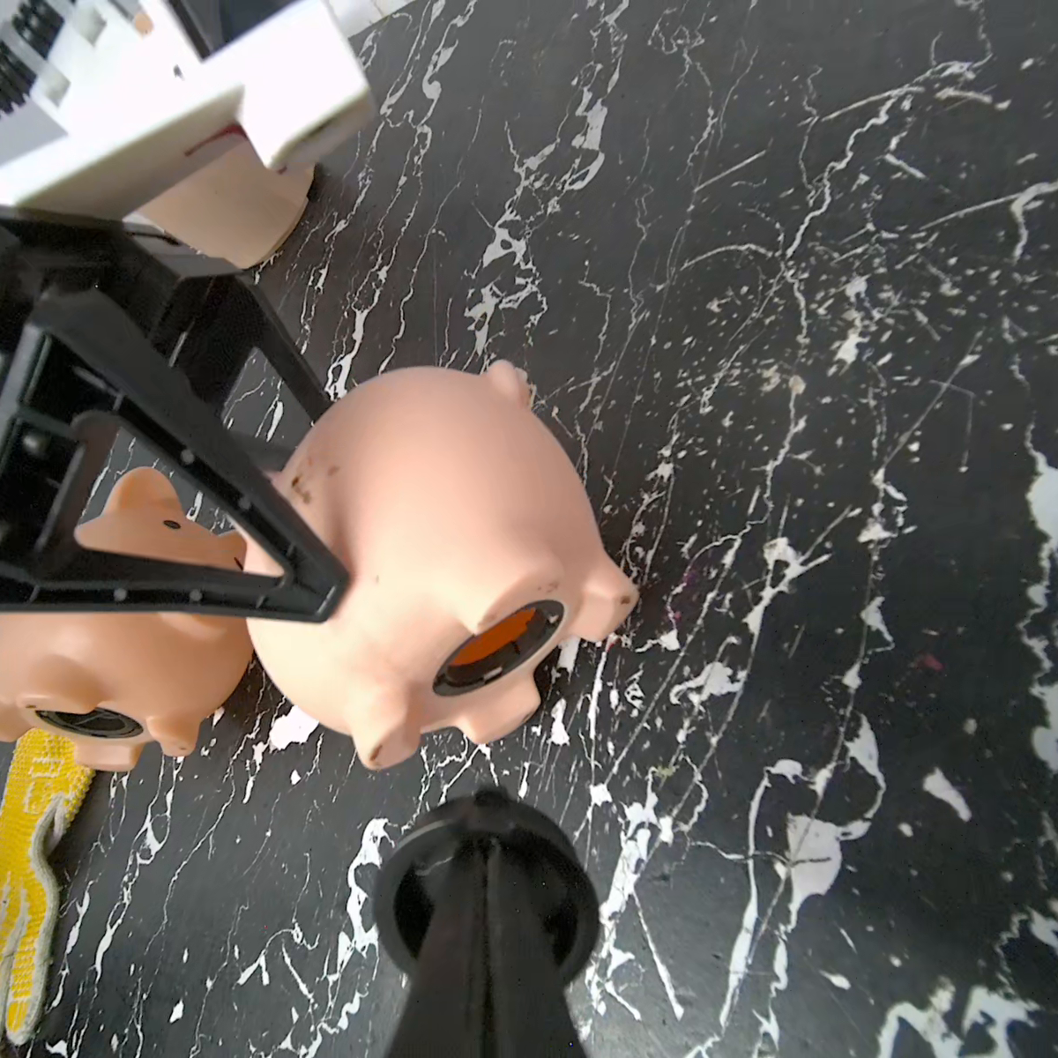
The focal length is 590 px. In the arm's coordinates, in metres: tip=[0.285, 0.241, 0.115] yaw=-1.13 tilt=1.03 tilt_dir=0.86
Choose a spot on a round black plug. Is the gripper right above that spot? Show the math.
Round black plug: pixel (577, 890)
Spot straight below the gripper: (495, 874)
Error right in the image ≈ 0.017 m
Error up in the image ≈ 0.000 m
Image right, in the arm's axes = (cos(yaw), sin(yaw)) = (cos(-1.13), sin(-1.13)) = (0.427, -0.904)
Image up, in the arm's axes = (-sin(yaw), cos(yaw)) = (0.904, 0.427)
Move = error right × image right + error up × image up = 0.017 × (0.427, -0.904) + 0.000 × (0.904, 0.427) = (0.007, -0.015) m
Target = tip + move = (0.285, 0.241) + (0.007, -0.015) = (0.292, 0.226) m
Length of the move = √(0.007² + (-0.015)²) = 0.017 m
Lined up (within 0.02 m)? 0.017 < 0.02, so yes
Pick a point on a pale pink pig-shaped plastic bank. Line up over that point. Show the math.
Pale pink pig-shaped plastic bank: pixel (430, 548)
Spot straight below the gripper: (495, 874)
Error right in the image ≈ -0.026 m
Error up in the image ≈ 0.063 m
Image right, in the arm's axes = (cos(yaw), sin(yaw)) = (cos(-1.13), sin(-1.13)) = (0.427, -0.904)
Image up, in the arm's axes = (-sin(yaw), cos(yaw)) = (0.904, 0.427)
Move = error right × image right + error up × image up = -0.026 × (0.427, -0.904) + 0.063 × (0.904, 0.427) = (0.046, 0.050) m
Target = tip + move = (0.285, 0.241) + (0.046, 0.050) = (0.331, 0.291) m
Length of the move = √(0.046² + 0.050²) = 0.068 m
Lined up to begin with (within 0.02 m)? 0.068 ≥ 0.02, so no
